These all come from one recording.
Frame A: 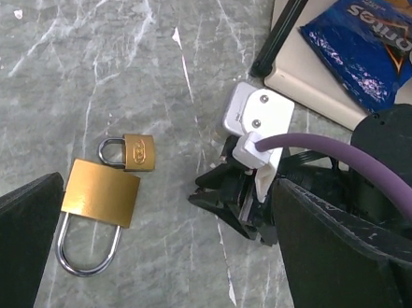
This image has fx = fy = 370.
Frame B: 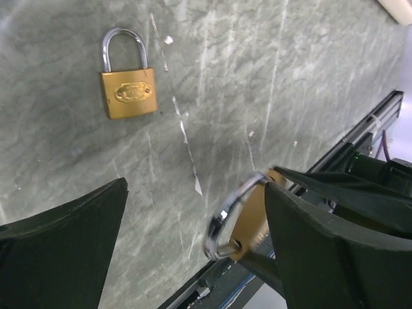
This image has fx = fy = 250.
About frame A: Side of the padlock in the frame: left.
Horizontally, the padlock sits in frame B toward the left.
